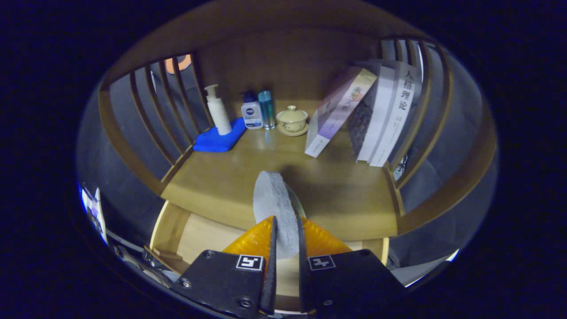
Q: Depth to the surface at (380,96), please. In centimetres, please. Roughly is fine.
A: 17 centimeters
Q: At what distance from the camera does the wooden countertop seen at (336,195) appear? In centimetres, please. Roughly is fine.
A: 24 centimeters
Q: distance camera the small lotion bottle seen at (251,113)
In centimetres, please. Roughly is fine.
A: 38 centimeters
